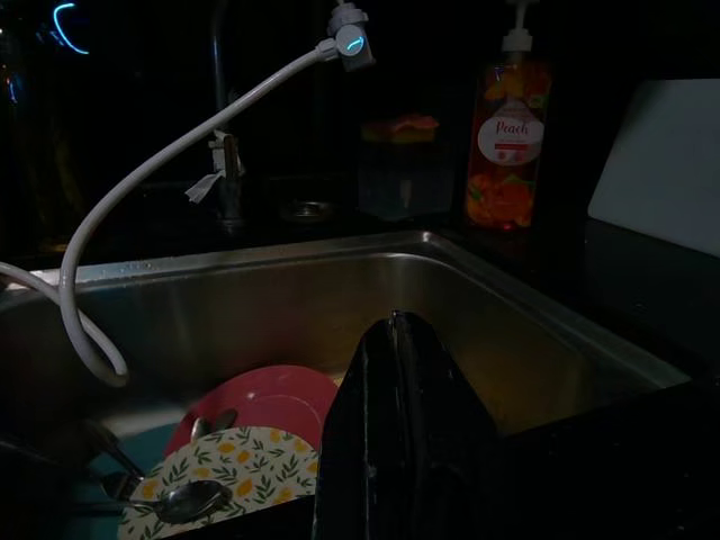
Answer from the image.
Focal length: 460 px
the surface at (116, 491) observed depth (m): 0.43
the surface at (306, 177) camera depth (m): 0.66
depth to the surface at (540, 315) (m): 0.45
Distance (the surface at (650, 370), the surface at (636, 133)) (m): 0.39
